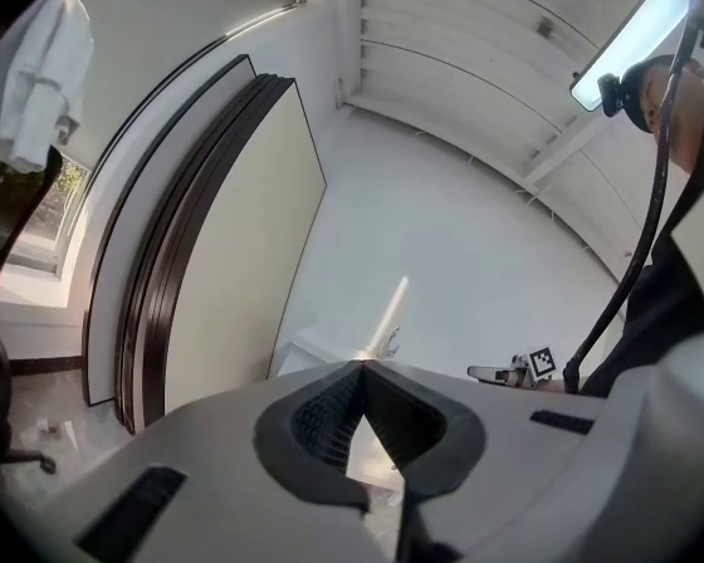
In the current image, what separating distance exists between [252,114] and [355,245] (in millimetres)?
1056

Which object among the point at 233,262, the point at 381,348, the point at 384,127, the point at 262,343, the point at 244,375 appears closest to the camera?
the point at 233,262

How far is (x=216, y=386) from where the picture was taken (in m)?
0.752

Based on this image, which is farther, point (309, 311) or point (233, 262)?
point (309, 311)

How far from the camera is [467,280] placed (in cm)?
137.6

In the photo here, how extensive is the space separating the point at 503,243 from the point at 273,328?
2.023 metres

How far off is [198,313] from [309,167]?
103.5 centimetres

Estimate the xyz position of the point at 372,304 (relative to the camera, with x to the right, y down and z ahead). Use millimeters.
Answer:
(151, 172, 1386)

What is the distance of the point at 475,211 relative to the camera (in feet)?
4.722

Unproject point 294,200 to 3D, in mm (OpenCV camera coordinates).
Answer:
(-349, -486, 1068)

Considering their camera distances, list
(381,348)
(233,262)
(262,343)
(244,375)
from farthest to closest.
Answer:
(381,348) → (262,343) → (244,375) → (233,262)

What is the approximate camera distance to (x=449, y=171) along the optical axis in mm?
1492

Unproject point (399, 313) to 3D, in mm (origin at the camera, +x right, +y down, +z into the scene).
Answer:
(346, 239, 1371)

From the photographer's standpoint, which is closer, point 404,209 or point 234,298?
point 234,298

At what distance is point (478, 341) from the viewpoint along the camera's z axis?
1.319 meters

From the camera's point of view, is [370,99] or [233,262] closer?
[233,262]

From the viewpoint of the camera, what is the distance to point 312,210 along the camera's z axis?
1377 mm

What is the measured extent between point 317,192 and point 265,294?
0.847m

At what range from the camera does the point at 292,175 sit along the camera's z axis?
94.4 cm

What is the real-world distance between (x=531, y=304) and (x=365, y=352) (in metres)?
1.554

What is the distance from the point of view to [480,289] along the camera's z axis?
1364 mm

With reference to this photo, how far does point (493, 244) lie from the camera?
4.595ft

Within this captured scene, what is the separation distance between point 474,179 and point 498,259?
813 mm
